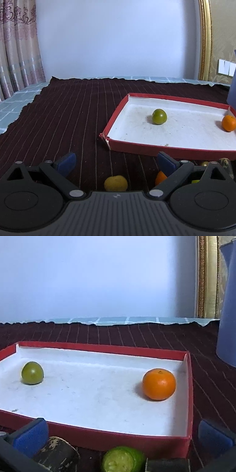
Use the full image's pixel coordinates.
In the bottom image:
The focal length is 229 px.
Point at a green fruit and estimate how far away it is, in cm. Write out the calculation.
Position in the image: (32, 373)
Opposite edges: (32, 361), (32, 385)
Size in the image = 385 - 361 = 24 px
True size ≈ 3.5 cm
Distance from the camera = focal length × true size / size in the image = 229 × 3.5 / 24 = 33.4 cm
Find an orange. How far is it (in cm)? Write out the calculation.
Position in the image: (158, 384)
Opposite edges: (141, 384), (176, 384)
Size in the image = 176 - 141 = 35 px
True size ≈ 4.2 cm
Distance from the camera = focal length × true size / size in the image = 229 × 4.2 / 35 = 27.5 cm
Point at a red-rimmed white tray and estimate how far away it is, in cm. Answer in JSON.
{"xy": [82, 434], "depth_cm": 19.7}
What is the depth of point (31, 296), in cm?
98.9
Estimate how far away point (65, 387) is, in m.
0.320
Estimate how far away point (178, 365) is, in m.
0.347
